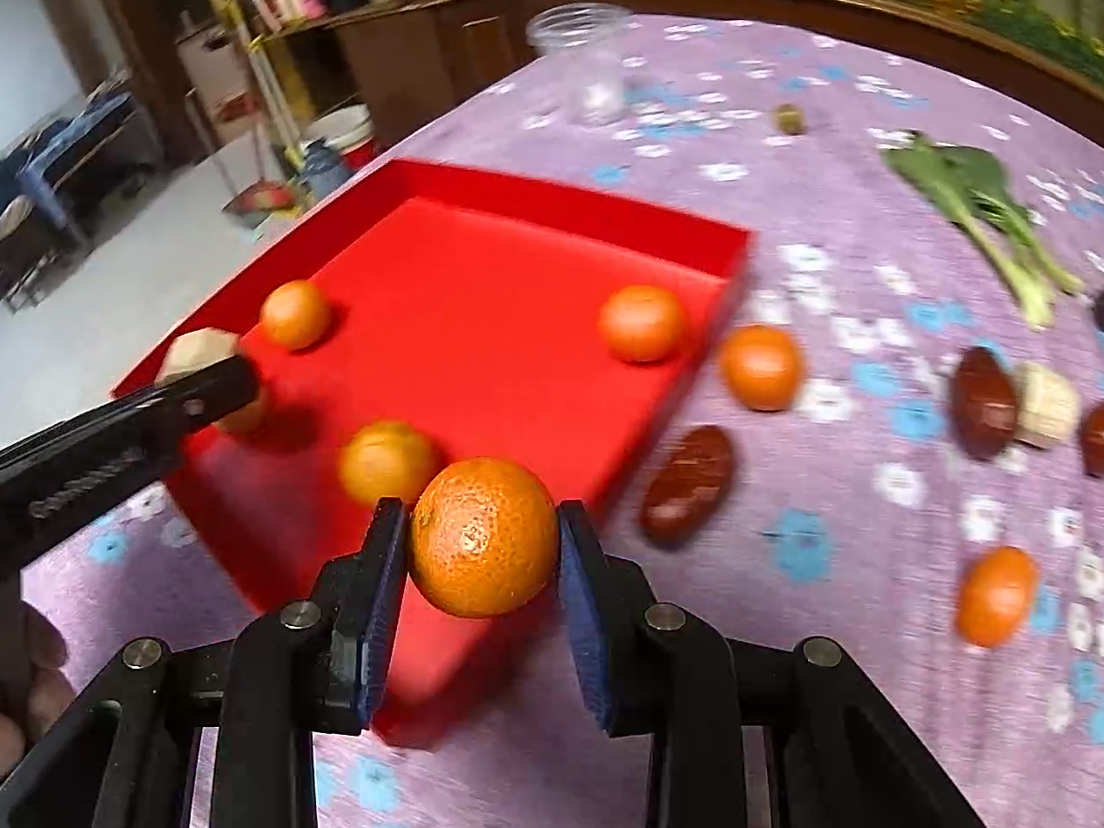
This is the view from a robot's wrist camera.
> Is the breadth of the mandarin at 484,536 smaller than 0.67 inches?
No
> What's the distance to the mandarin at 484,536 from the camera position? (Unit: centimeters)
Close to 10.0 centimeters.
